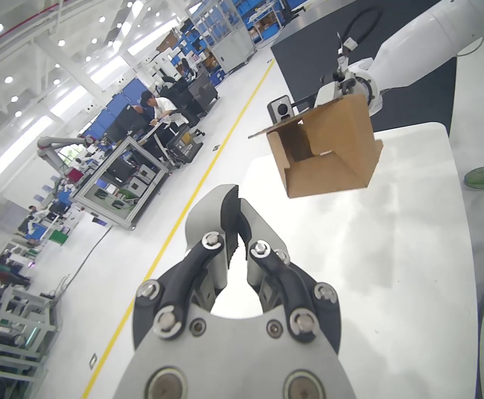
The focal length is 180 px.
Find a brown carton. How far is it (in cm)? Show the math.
Location: (326, 149)
Edges: (310, 109), (342, 190)
Apparent size = sqrt((342 - 310)^2 + (190 - 109)^2) = 87 px
True size ≈ 7.9 cm
Depth = focal length * true size / apparent size = 180 * 7.9 / 87 = 16.3 cm
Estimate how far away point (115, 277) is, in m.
2.347
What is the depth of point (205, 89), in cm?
411.7
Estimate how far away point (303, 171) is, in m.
0.187
